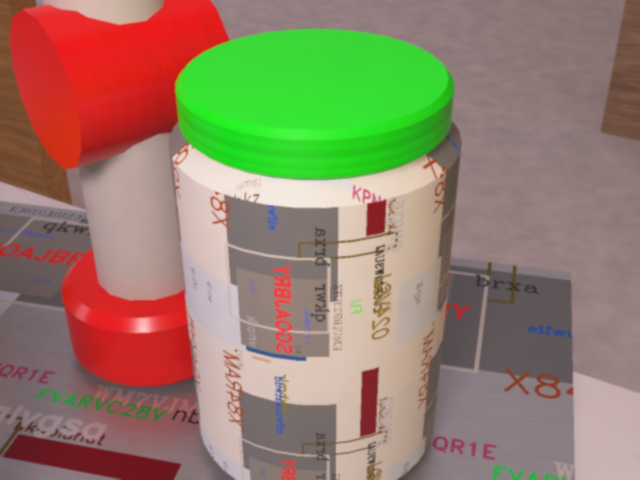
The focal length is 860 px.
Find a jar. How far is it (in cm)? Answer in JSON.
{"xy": [315, 249], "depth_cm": 23.4}
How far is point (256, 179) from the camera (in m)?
0.231
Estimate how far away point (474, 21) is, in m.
3.100
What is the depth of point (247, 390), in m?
0.269
